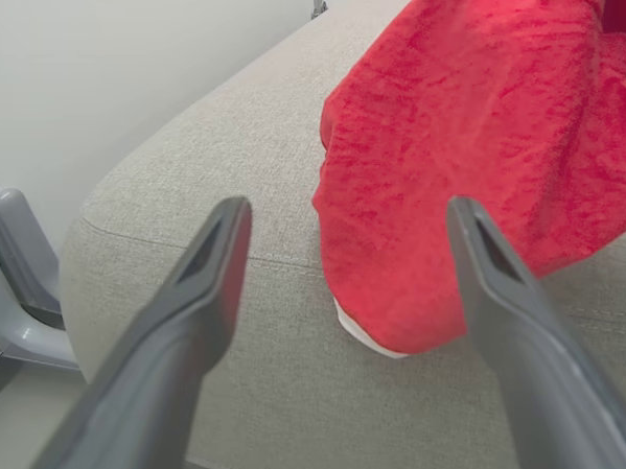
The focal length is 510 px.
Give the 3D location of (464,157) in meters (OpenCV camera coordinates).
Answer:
(0.058, -0.029, 0.186)

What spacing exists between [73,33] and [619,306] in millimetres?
730

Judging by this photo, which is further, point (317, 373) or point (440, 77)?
point (317, 373)

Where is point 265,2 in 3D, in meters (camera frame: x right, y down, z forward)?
(-0.109, -0.540, 1.146)

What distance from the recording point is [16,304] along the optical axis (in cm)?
68.7

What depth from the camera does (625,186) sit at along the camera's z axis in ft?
0.540

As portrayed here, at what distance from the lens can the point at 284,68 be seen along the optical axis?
0.543 meters

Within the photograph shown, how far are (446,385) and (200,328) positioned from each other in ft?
0.803

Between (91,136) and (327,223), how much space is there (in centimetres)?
62.1

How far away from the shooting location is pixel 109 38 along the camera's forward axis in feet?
2.483

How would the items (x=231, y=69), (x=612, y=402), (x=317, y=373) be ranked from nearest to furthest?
(x=612, y=402) < (x=317, y=373) < (x=231, y=69)

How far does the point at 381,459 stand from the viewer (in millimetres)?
351

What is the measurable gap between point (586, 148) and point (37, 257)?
0.706 metres

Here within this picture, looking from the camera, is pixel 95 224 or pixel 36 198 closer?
pixel 95 224

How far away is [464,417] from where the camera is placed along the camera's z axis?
30.1 centimetres

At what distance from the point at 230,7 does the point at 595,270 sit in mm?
958

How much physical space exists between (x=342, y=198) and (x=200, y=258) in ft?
0.525

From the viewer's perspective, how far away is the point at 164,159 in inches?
17.13

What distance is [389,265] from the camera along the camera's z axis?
241 mm

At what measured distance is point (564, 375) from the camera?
60 mm

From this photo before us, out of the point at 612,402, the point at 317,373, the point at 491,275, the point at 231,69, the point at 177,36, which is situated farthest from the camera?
the point at 231,69

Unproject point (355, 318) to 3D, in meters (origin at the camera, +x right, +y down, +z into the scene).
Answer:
(0.022, 0.042, 0.262)

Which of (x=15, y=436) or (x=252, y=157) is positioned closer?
(x=252, y=157)
